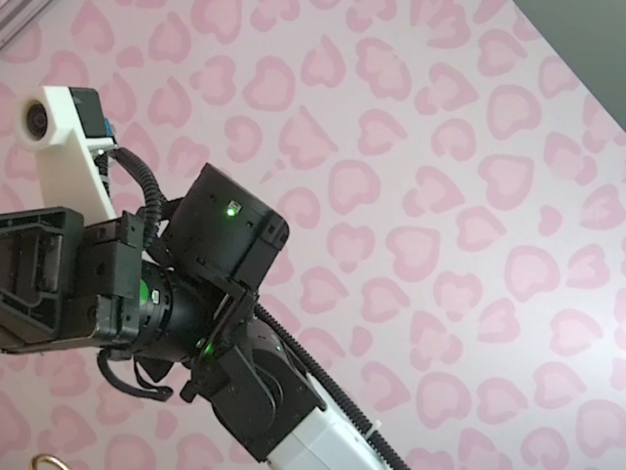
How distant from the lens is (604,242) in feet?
2.77

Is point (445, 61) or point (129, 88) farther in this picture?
point (445, 61)

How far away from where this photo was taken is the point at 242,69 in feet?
2.58

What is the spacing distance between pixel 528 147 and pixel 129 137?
1.764ft

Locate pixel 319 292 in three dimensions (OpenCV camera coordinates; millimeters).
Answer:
(1, 71, 806)

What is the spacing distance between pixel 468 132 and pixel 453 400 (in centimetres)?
33.5

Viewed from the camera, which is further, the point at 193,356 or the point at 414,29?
the point at 414,29

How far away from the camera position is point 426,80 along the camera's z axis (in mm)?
816

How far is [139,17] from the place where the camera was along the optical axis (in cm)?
76.5

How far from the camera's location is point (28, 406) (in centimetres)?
76.4

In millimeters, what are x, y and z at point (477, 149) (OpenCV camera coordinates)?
(212, -109, 826)

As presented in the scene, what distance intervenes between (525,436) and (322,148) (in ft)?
1.46

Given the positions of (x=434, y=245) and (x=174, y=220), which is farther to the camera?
(x=434, y=245)

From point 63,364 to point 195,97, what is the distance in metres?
0.39

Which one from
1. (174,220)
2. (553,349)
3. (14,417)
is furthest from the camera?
(553,349)

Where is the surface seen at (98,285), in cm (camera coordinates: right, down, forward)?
(-11.2, 2.4, 28.9)

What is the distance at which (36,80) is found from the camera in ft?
2.46

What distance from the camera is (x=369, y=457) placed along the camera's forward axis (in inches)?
15.93

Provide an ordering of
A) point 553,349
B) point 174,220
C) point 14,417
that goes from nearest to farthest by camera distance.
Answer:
point 174,220 < point 14,417 < point 553,349

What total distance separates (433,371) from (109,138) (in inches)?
23.55

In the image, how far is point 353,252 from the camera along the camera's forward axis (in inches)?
31.91

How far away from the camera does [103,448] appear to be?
2.547 feet

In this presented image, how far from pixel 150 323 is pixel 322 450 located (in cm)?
13.6
